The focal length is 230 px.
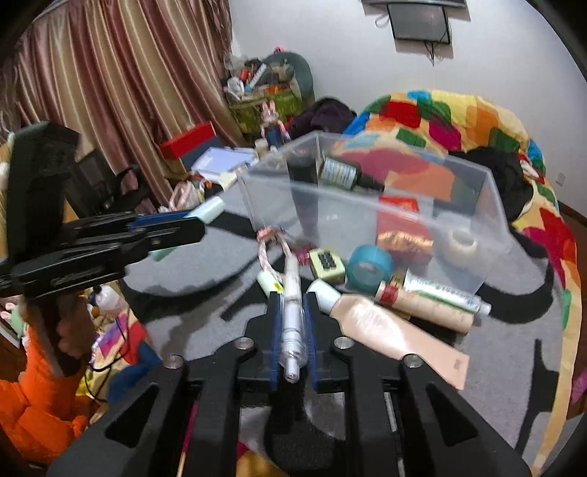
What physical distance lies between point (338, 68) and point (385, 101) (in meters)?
1.070

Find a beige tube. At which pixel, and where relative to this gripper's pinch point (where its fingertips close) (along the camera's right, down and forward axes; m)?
[389,337], offset (0.069, 0.029, 0.008)

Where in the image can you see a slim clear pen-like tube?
(291,323)

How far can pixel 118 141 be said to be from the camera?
1213 millimetres

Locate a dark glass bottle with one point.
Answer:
(342, 173)

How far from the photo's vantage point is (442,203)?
25.1cm

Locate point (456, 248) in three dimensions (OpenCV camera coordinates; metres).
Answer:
(0.118, 0.003, 0.128)

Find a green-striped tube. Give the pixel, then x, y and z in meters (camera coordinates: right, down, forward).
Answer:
(444, 292), at (0.120, 0.038, 0.142)

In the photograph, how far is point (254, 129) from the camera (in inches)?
69.52

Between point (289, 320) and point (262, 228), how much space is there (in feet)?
0.556

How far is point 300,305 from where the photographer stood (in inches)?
4.87

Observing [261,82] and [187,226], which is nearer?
[187,226]

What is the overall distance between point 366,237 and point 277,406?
0.474 feet

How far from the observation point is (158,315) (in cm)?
19.5

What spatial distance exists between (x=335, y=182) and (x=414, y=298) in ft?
0.634

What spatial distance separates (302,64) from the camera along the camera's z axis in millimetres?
1419

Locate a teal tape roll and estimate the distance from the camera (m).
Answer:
(368, 269), 0.169 m

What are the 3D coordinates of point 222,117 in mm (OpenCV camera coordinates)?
(-565, -1071, 1664)

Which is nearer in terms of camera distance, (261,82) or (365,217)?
(365,217)

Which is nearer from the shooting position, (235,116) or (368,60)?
(368,60)

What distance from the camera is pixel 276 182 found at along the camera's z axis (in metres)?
0.202

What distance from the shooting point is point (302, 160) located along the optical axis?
19.0cm
